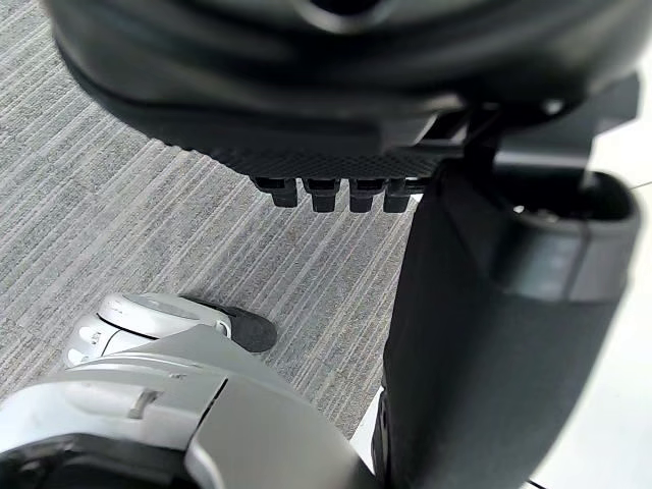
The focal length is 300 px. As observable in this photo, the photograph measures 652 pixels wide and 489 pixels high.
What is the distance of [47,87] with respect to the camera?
0.527 m

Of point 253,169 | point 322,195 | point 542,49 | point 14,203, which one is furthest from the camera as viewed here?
point 14,203

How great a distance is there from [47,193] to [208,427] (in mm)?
672

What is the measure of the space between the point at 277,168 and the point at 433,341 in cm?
5.9

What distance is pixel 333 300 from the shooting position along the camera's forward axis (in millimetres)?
641

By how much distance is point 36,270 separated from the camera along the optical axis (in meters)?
0.502

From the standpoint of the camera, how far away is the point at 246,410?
2.75 inches

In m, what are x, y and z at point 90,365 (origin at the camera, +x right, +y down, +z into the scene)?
(-0.059, 0.025, 0.072)

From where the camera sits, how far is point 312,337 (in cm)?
62.0

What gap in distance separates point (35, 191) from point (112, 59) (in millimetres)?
674

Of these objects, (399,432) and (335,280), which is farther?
(335,280)

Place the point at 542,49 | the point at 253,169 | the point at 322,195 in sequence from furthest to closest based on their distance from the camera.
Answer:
the point at 322,195 > the point at 253,169 > the point at 542,49

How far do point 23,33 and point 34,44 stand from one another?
0.093 ft

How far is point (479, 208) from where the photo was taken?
0.046 metres

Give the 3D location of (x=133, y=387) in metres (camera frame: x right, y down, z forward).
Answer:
(-0.044, 0.027, 0.065)

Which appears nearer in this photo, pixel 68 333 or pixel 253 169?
pixel 253 169

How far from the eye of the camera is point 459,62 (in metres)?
0.046

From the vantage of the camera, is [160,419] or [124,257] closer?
[160,419]

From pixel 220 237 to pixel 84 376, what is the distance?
555 mm

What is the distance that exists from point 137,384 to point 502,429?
2.82 inches

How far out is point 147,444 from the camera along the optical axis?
5.8 cm

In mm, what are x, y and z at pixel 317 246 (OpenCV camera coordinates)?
(-49, -27, 643)

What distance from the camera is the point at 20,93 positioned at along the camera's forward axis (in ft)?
1.685
